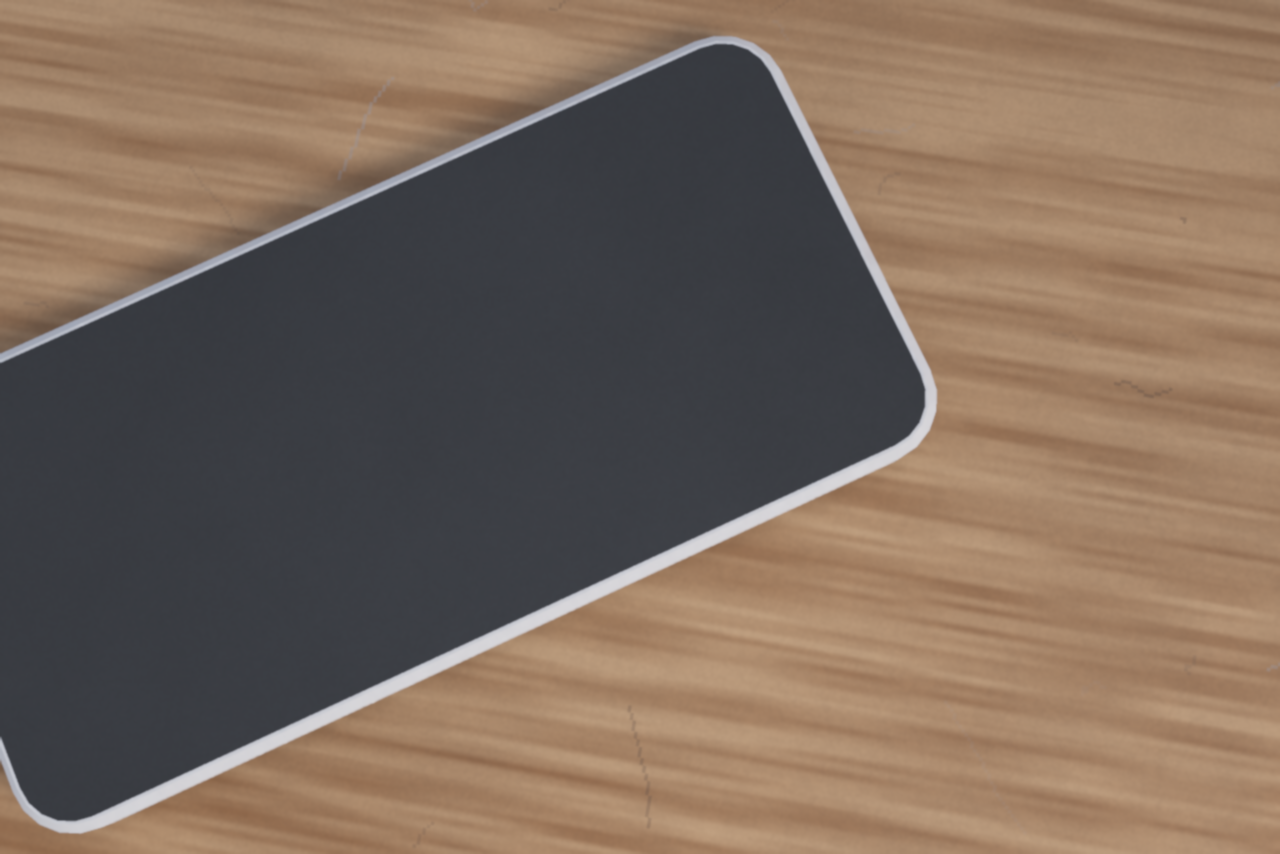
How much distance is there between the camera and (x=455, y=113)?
9.02 inches

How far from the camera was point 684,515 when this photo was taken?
211 millimetres

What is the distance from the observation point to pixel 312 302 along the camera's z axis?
21.7cm

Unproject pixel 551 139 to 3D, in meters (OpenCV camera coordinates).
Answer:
(-0.014, -0.047, 0.219)

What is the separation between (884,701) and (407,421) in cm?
8.7

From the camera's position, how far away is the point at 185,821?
0.215m

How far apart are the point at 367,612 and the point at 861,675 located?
0.078m

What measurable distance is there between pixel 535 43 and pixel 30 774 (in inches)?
5.61

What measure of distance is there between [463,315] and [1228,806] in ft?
0.467

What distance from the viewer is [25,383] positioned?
8.52 inches

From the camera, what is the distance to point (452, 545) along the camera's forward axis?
0.211 m

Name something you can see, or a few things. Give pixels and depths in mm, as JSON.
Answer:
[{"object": "phone", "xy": [430, 426], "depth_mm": 214}]

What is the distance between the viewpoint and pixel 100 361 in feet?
0.711

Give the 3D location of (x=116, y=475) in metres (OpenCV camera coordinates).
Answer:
(-0.083, 0.008, 0.214)

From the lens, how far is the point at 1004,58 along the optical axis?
0.747 ft
